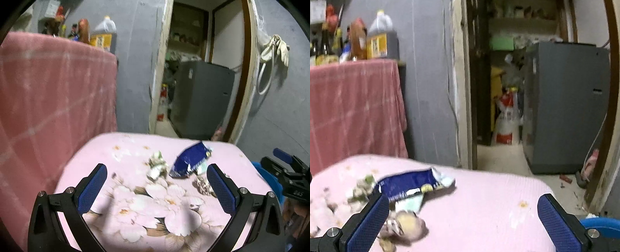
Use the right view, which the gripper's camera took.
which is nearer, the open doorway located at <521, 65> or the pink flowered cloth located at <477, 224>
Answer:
pink flowered cloth
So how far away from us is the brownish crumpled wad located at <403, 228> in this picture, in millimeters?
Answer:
170
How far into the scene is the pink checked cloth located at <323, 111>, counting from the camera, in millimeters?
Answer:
336
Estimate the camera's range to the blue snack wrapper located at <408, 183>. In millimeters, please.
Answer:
239
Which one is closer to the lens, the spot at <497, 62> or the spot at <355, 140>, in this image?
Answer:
spot at <355, 140>
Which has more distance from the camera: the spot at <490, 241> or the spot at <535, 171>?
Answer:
spot at <535, 171>
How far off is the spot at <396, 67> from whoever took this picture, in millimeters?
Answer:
621
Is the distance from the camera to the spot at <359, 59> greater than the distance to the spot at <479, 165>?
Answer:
Nope.
